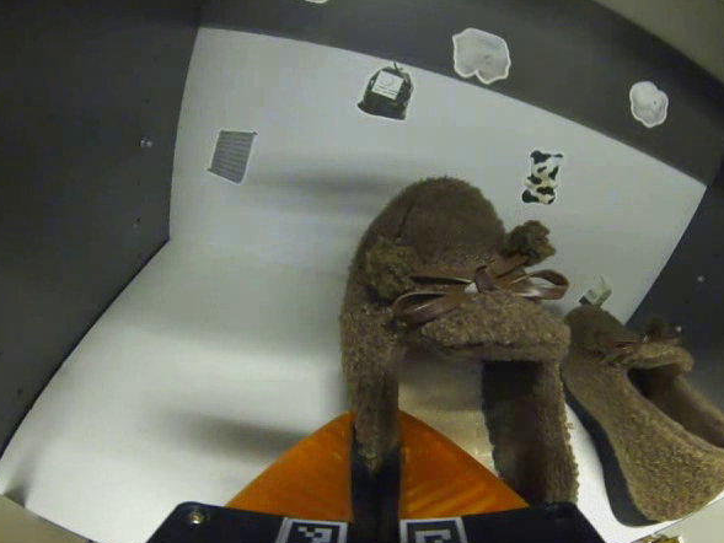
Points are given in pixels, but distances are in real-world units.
**Question:** Pixel (248, 161) from pixel (697, 189), distance?
**Answer:** Around 41.6 cm

**Question:** Report the depth value at pixel (248, 161).
**Answer:** Around 27.0 cm

**Question:** How far off is pixel (204, 380) from whoever took this picture?
**Answer:** Around 20.4 cm

**Question:** If I'm looking through this camera, how far away is pixel (82, 256)?
**Answer:** Around 18.2 cm

